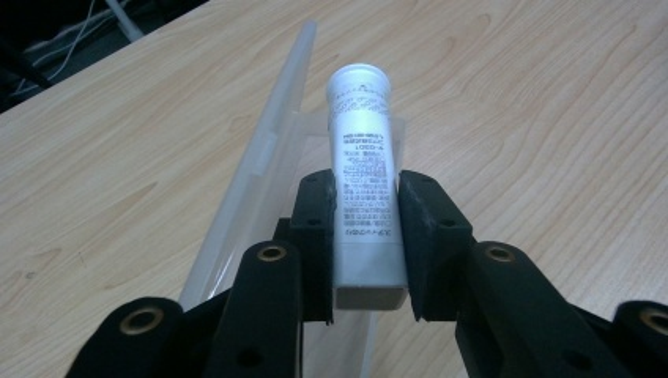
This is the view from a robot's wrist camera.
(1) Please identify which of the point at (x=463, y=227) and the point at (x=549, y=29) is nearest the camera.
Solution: The point at (x=463, y=227)
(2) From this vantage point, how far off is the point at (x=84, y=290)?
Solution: 203 mm
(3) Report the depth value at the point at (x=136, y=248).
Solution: 214 mm
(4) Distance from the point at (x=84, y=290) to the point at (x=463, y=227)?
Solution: 226 mm
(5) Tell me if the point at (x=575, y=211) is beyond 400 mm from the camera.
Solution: No
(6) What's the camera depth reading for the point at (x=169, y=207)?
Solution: 227 mm
